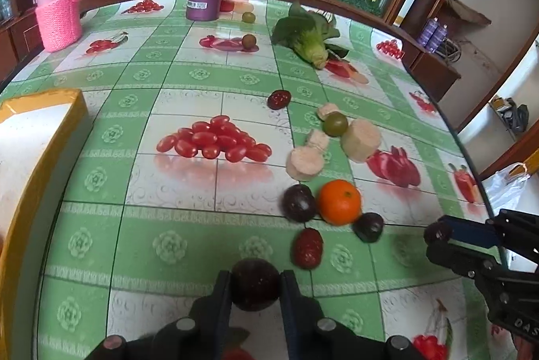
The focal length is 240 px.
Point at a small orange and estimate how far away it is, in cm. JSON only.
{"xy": [338, 200], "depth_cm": 16.6}
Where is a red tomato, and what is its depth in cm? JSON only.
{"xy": [210, 151], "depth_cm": 19.1}
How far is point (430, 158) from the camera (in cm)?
27.2
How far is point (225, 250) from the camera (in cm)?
15.8
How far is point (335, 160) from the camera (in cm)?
21.8
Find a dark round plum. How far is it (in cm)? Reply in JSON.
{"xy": [254, 277], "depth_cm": 11.0}
